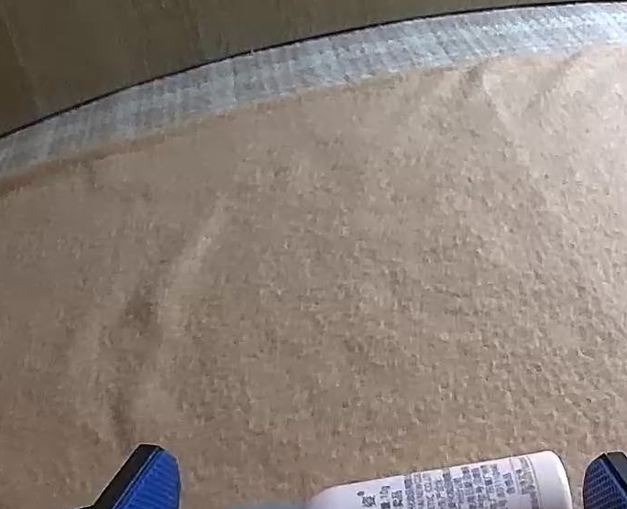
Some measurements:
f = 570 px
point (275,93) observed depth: 24.0 cm
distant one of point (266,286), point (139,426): Point (266,286)
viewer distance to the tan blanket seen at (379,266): 16.6 cm
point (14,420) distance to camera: 15.6 cm
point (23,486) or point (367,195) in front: Point (23,486)
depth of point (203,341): 16.1 cm
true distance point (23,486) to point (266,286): 9.6 cm
